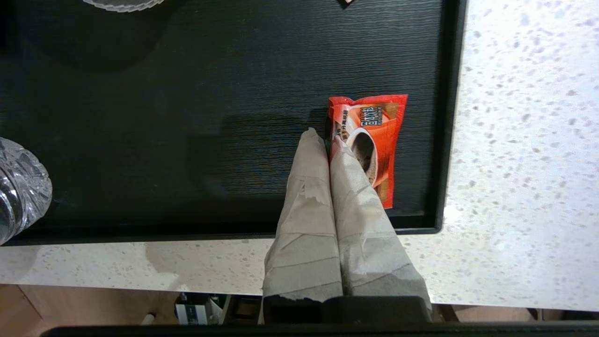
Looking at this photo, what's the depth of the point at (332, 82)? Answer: 16.1cm
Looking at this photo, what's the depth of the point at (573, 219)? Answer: 18.1cm
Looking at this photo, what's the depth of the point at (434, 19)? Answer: 14.7cm
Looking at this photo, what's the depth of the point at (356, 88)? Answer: 16.1cm
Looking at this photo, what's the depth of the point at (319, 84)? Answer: 16.2cm
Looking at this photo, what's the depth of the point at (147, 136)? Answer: 18.2cm
